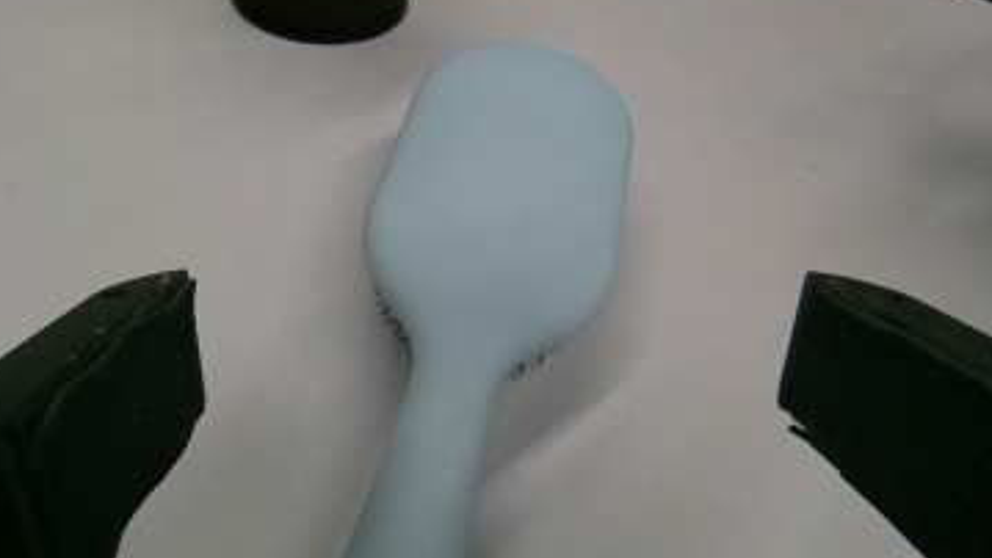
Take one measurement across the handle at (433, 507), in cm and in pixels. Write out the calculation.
Physical size ≈ 2.2 cm
Edge pixels: (373, 486), (472, 521)
Size in the image = √((472 - 373)² + (521 - 486)²) = 105 px
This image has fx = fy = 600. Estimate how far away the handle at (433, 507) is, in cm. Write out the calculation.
Distance = focal length × physical size / size in the image = 600 × 2.2 / 105 = 12.6 cm
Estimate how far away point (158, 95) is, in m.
0.23
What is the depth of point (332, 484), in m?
0.15
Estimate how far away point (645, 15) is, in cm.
32.2
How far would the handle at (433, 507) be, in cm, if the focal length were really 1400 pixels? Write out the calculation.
Distance = focal length × physical size / size in the image = 1400 × 2.2 / 105 = 29.3 cm
